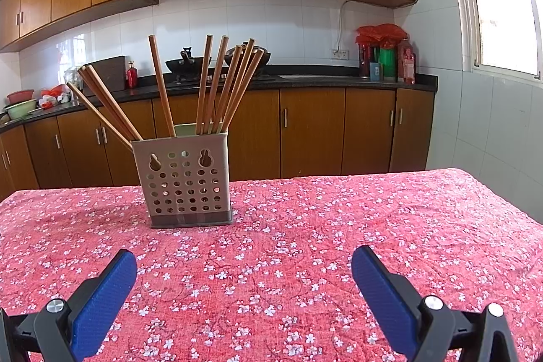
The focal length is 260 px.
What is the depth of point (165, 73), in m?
1.828
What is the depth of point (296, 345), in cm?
18.8
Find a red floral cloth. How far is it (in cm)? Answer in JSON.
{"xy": [244, 335], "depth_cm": 20.2}
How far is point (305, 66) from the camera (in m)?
1.841
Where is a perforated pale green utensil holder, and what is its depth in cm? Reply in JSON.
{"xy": [183, 172], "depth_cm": 33.6}
